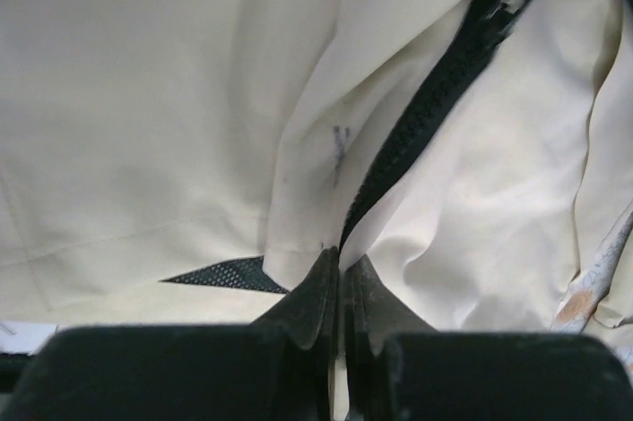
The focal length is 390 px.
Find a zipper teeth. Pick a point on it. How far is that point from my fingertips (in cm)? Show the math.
Where the fingertips would meet: pixel (345, 259), depth ≈ 14.9 cm
Zipper teeth: pixel (488, 20), depth ≈ 14.8 cm
Ahead = object depth - fingertip depth = 14.8 - 14.9 = -0.1 cm
Right of the fingertips ≈ 5.5 cm
Down from the fingertips ≈ -9.3 cm
Straight-line distance = √(ahead² + right² + down²) = √((-0.1)² + 5.5² + (-9.3)²) = 10.8 cm
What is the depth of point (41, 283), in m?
0.153
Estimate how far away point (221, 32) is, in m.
0.131
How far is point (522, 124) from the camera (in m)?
0.195
